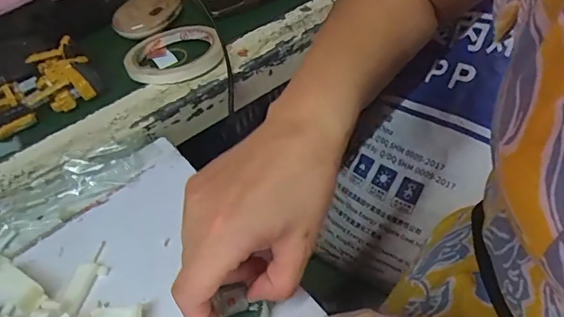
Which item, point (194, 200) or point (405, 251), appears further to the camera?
point (405, 251)

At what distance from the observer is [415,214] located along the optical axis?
850 millimetres

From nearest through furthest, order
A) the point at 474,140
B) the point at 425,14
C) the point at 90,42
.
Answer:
the point at 425,14, the point at 90,42, the point at 474,140

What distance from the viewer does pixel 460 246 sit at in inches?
16.20

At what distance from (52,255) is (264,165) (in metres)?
0.20

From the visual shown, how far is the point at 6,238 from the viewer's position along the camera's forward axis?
1.176 feet

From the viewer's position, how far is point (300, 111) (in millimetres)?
282

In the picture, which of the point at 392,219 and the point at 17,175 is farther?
the point at 392,219

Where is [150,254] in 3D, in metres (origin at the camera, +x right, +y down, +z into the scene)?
(-0.097, 0.071, 0.348)

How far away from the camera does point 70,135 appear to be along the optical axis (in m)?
0.41

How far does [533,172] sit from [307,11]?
353 mm

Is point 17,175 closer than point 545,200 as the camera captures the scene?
No

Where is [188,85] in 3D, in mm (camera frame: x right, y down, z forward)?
(-88, -68, 441)

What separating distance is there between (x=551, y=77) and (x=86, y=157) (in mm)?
333

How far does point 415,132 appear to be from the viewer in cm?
86.2

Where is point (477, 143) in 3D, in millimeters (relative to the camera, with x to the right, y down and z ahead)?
(337, -26, 815)

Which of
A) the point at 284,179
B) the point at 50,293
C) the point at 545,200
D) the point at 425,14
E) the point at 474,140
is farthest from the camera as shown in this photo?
the point at 474,140

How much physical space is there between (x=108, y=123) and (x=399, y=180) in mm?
588

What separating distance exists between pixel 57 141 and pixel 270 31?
0.23m

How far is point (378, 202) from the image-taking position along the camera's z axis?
0.88 meters

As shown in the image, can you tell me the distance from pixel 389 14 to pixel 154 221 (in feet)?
0.76

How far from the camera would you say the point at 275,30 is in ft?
1.61

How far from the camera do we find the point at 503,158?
228 mm
